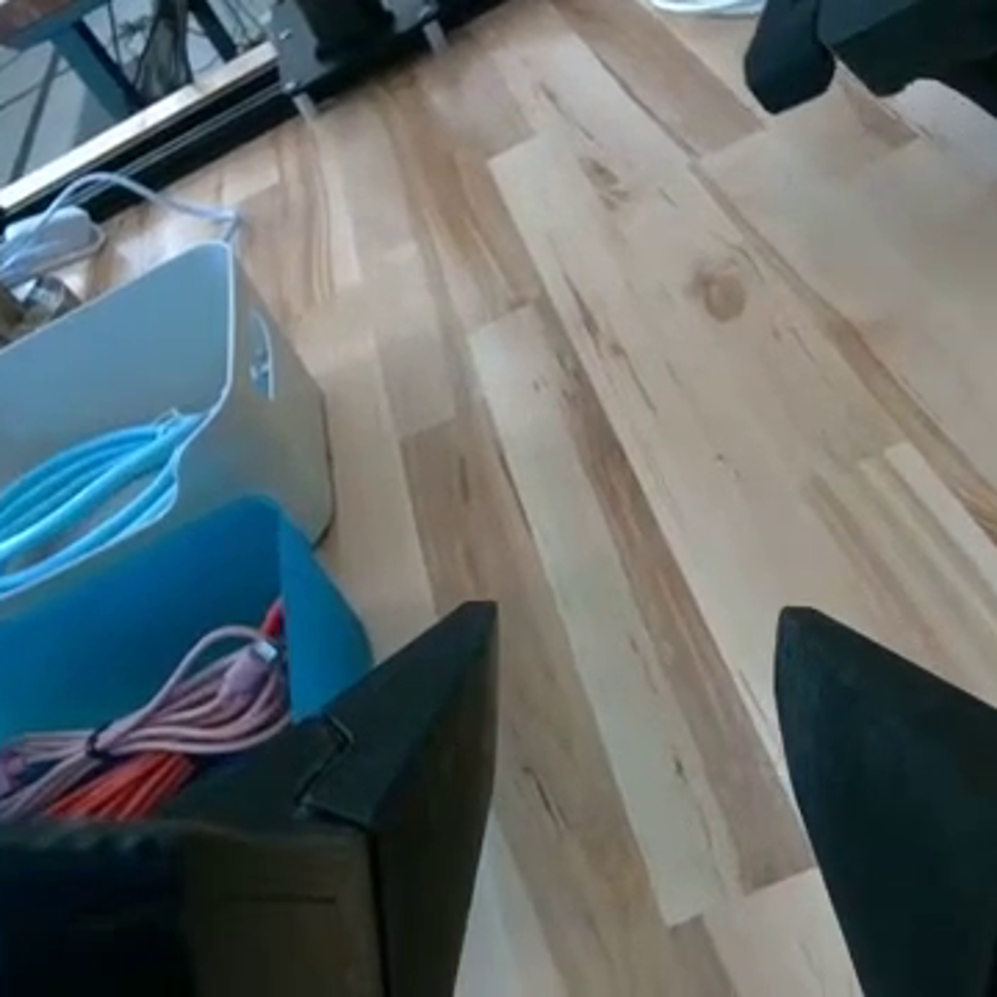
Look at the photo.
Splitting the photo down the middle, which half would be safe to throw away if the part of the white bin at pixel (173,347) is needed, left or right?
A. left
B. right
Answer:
B
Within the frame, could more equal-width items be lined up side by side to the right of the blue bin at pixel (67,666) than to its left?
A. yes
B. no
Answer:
A
